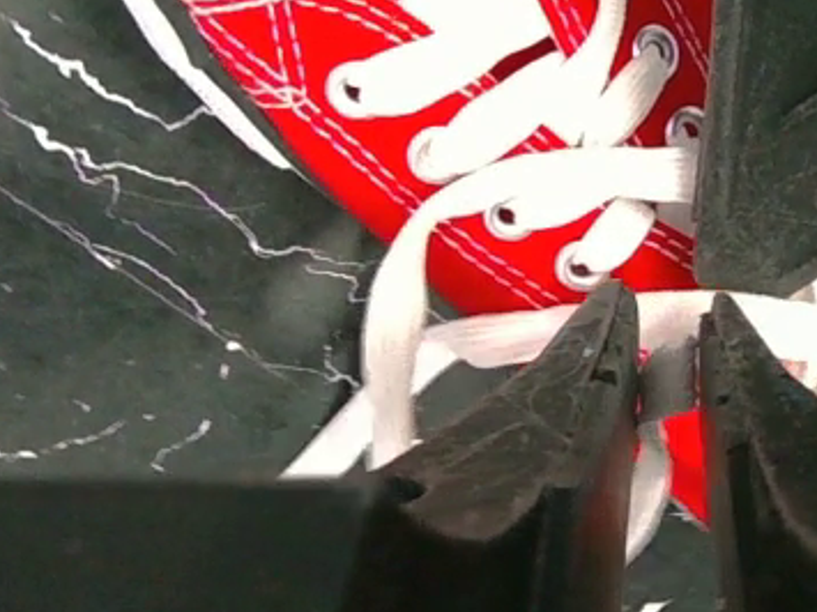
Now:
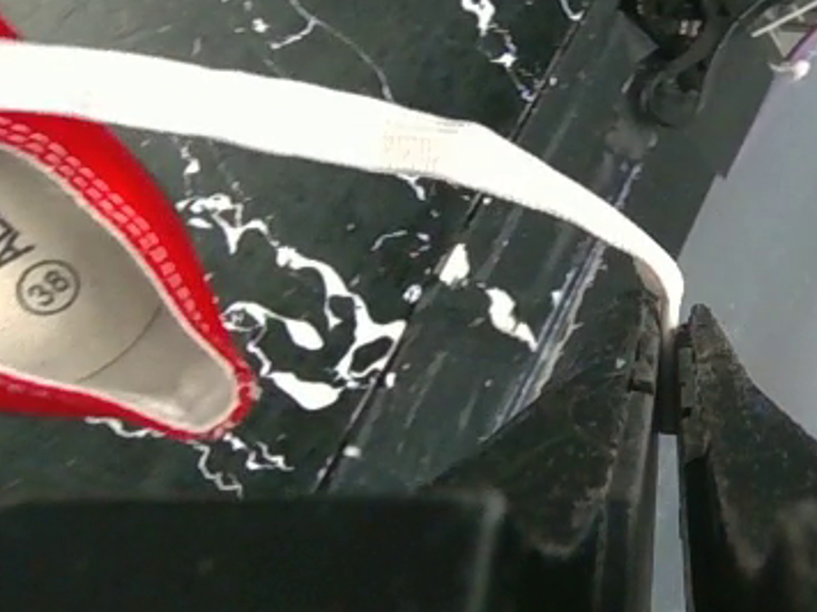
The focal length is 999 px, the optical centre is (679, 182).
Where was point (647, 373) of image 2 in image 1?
on the gripper
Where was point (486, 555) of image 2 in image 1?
on the gripper
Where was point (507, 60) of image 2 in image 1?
out of view
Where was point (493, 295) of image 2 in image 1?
out of view
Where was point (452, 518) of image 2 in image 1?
on the gripper
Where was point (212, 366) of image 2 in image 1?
out of view
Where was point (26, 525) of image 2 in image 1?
on the gripper
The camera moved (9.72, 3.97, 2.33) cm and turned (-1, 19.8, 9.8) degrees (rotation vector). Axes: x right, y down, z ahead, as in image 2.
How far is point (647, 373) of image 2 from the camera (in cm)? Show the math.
Same point in image 1: it moves with the camera, so can't triangulate
Depth ≈ 10.7 cm
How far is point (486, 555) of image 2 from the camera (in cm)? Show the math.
Same point in image 1: it moves with the camera, so can't triangulate
Depth ≈ 3.4 cm
